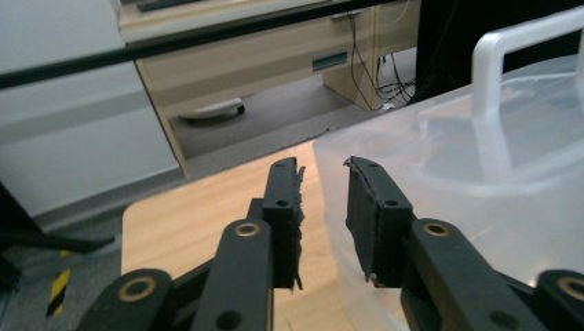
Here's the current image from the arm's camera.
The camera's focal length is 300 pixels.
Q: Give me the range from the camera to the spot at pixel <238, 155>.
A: 164.8 centimeters
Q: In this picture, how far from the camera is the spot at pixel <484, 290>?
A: 5.2 centimeters
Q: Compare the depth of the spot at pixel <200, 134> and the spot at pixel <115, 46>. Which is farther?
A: The spot at pixel <200, 134>
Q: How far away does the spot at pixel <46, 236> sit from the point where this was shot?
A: 110.7 centimeters
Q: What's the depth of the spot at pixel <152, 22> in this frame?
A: 115.6 centimeters
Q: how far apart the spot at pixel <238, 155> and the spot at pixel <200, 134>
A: 39.4 centimeters
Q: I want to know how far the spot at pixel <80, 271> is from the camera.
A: 114.3 centimeters
